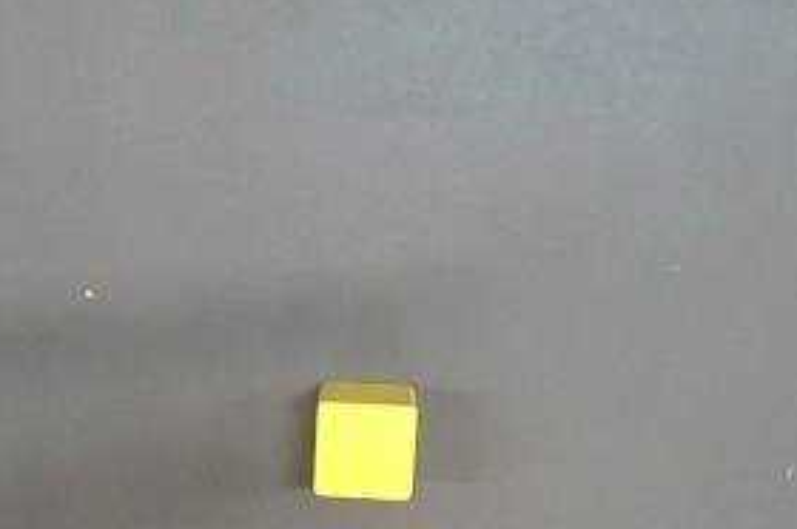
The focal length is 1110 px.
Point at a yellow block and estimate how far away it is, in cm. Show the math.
Location: (362, 419)
Endpoints: (318, 438), (415, 443)
Size in pixels = √((415 - 318)² + (443 - 438)²) = 97 px
True size ≈ 4.8 cm
Depth = focal length × true size / size in pixels = 1110 × 4.8 / 97 = 54.9 cm
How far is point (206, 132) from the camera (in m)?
0.579
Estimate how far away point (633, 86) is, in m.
0.566
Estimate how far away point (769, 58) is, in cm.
56.0
